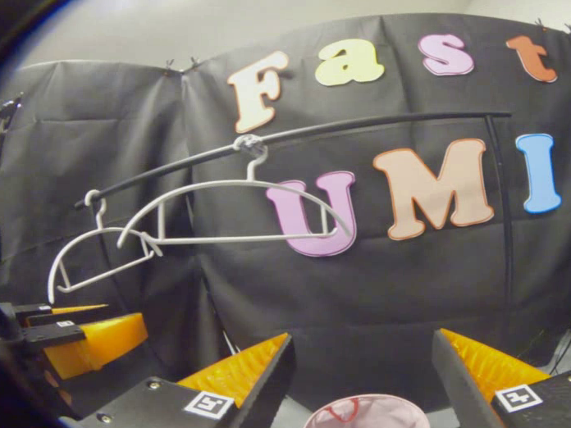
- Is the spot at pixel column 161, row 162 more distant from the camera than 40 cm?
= yes
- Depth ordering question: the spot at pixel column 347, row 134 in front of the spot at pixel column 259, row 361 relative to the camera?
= no
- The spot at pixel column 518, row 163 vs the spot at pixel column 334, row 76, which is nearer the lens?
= spot at pixel column 518, row 163
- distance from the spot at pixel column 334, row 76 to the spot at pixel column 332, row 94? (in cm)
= 8.5
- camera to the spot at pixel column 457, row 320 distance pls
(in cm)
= 70.0
